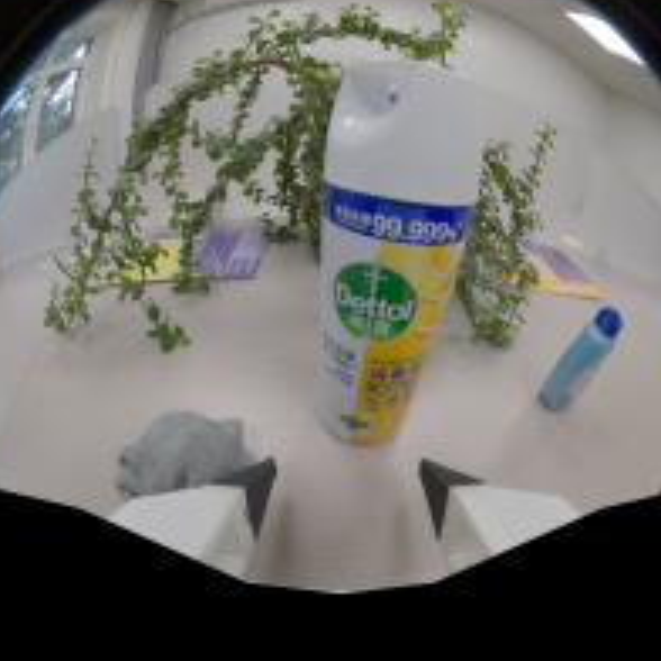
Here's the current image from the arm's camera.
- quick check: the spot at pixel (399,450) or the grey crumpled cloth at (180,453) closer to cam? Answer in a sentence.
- From the camera's viewpoint, the closer of the spot at pixel (399,450) and the grey crumpled cloth at (180,453) is the grey crumpled cloth at (180,453).
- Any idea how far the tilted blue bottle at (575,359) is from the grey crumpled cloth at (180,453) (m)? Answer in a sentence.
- The 3D distance between the tilted blue bottle at (575,359) and the grey crumpled cloth at (180,453) comes to 0.287 meters.
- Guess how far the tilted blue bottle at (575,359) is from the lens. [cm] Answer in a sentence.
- Seen from the camera, the tilted blue bottle at (575,359) lies at a depth of 17.8 centimeters.
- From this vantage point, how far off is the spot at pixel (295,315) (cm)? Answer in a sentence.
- The camera is separated from the spot at pixel (295,315) by 30.2 centimeters.
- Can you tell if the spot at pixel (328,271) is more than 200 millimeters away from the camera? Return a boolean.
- false
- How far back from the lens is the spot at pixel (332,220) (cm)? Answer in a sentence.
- The spot at pixel (332,220) sits 10.7 centimeters from the camera.
